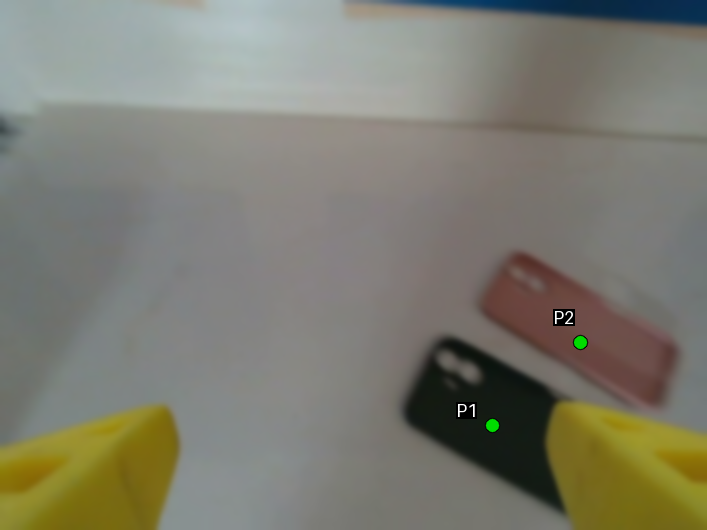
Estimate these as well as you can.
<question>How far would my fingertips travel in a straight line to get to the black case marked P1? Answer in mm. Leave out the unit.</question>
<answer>238</answer>
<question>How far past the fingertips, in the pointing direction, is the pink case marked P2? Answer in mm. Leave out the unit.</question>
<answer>216</answer>
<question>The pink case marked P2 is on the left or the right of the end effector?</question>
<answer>right</answer>
